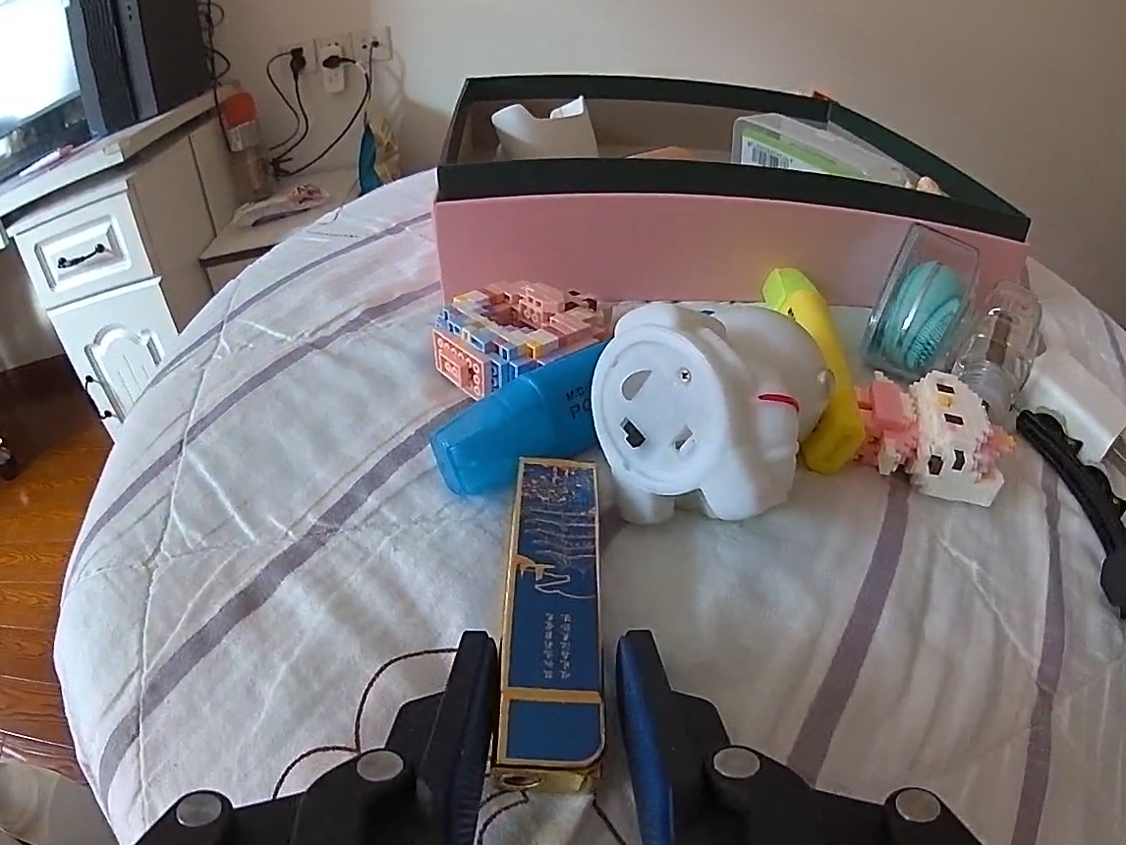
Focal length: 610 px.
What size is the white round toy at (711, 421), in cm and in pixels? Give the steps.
Real size ≈ 4.8 cm
Edge pixels: (711, 311), (711, 516)
Apparent size = 516 - 311 = 205 px
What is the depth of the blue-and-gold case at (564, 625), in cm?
11.7
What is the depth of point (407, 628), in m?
0.130
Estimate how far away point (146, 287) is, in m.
0.841
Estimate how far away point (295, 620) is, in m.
0.131
